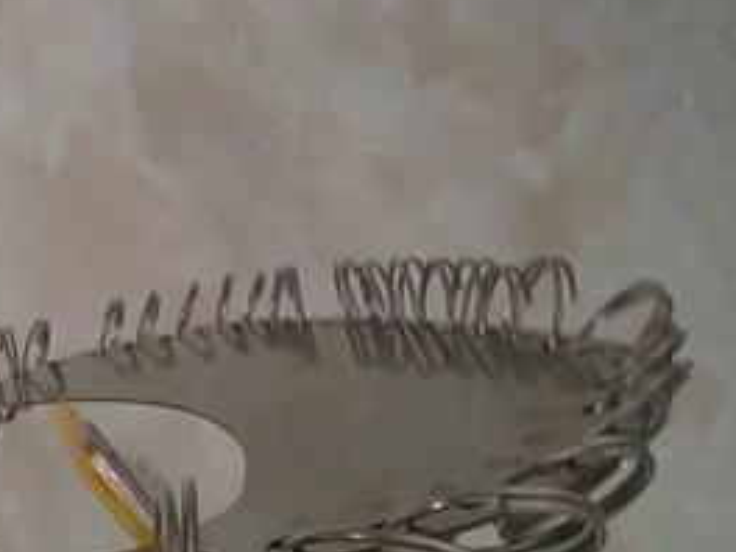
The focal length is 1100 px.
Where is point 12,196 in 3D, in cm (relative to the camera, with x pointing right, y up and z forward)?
(-11.8, 2.6, 35.1)

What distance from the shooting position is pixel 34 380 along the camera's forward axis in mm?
357

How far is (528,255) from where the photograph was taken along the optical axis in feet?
1.340

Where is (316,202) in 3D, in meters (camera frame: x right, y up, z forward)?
(-0.019, 0.026, 0.383)

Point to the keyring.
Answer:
[461,400]

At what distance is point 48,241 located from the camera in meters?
0.356

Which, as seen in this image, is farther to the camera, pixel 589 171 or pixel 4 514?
pixel 589 171

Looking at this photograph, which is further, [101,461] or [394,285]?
[394,285]

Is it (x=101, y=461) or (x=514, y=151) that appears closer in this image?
(x=101, y=461)

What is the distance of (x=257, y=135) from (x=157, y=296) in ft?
0.214

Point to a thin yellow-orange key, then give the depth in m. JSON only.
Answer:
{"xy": [93, 464], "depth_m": 0.365}

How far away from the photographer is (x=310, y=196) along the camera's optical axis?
383mm

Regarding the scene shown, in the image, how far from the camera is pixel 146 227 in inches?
14.39

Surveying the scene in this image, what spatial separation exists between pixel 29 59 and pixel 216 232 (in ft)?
0.280

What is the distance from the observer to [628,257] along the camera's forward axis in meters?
0.420

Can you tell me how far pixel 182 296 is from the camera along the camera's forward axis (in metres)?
0.371

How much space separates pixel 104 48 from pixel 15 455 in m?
0.140

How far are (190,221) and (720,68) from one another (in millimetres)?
205

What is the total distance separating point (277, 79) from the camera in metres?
0.377
